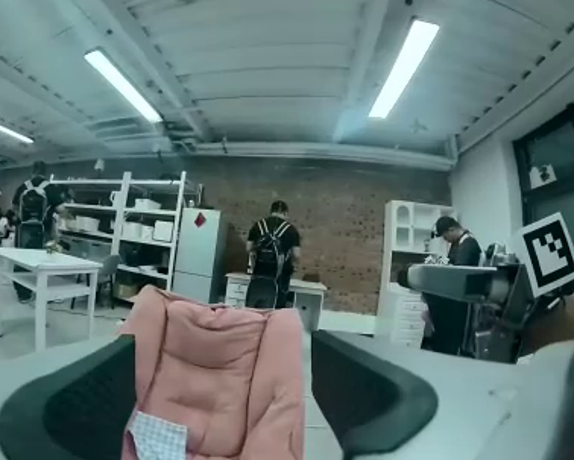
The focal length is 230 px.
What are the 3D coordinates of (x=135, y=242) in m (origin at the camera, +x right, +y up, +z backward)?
(-2.082, -0.188, -2.734)

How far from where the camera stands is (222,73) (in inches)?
84.13

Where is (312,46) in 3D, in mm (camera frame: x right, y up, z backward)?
(318, 1662, -1811)

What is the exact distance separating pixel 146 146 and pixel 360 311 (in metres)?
4.24

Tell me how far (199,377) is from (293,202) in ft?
9.54

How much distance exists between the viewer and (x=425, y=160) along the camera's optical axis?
3063 mm

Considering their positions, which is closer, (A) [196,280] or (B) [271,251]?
(B) [271,251]

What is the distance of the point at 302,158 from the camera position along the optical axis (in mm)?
3488

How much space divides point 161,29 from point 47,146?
4.46 meters

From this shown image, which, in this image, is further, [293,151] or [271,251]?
[293,151]

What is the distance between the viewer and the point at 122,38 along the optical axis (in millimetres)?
1256

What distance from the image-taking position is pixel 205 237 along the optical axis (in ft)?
8.99

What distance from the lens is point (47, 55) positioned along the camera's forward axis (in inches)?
48.12

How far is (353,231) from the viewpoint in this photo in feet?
11.05

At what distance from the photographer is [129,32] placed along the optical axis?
1.24 meters

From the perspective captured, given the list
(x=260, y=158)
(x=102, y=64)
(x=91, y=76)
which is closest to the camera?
(x=102, y=64)

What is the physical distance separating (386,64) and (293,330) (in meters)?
2.46

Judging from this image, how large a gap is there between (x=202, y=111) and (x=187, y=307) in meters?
2.96

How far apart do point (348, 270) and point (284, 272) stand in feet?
4.58

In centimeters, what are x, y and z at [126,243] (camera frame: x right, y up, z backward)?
(-233.8, -22.5, -284.0)

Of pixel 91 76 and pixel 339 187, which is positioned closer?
pixel 91 76

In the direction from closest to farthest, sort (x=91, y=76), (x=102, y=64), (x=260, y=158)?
(x=102, y=64), (x=91, y=76), (x=260, y=158)

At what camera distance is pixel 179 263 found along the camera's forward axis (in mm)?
2699
